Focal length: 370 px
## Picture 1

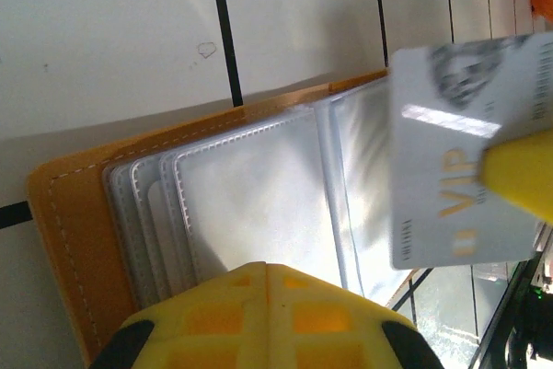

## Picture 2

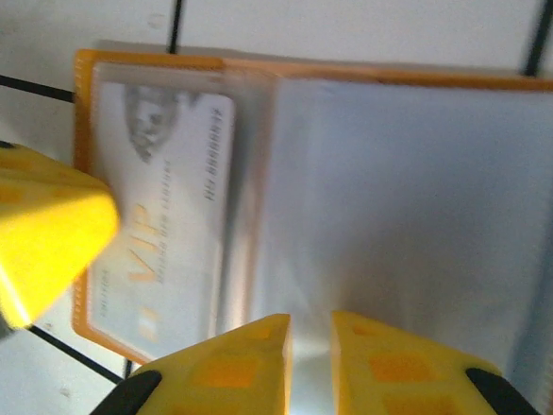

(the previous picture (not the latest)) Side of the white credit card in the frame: right.
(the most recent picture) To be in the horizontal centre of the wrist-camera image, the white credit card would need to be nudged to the right.
